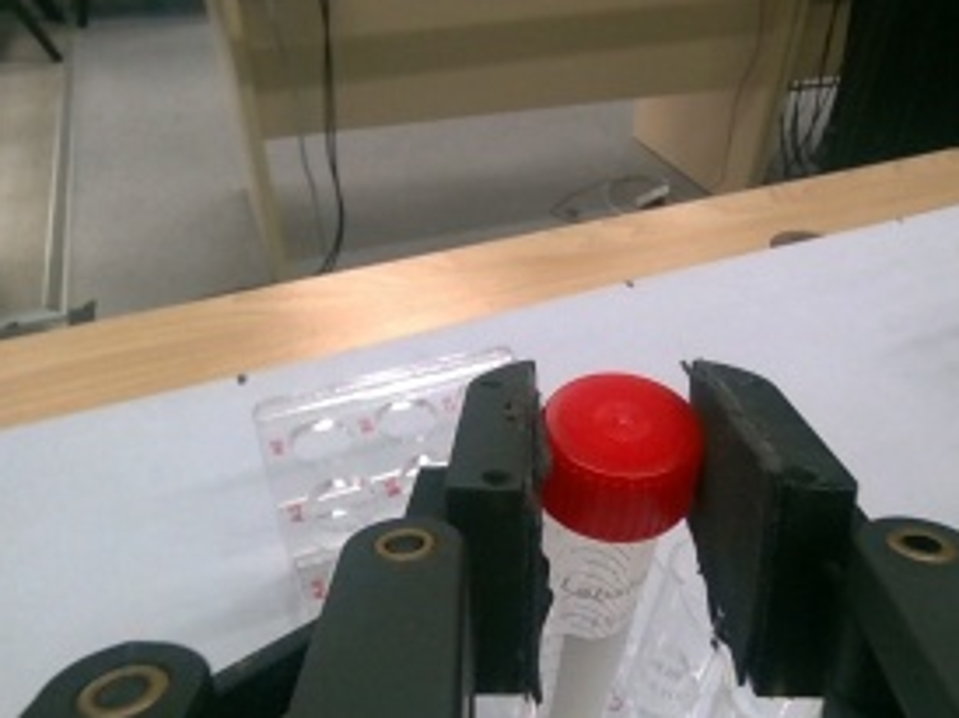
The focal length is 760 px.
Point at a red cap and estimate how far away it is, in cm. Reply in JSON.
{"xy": [621, 425], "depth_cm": 10.3}
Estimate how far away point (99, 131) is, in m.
2.23
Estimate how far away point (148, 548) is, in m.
0.26
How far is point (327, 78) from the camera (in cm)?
133.1
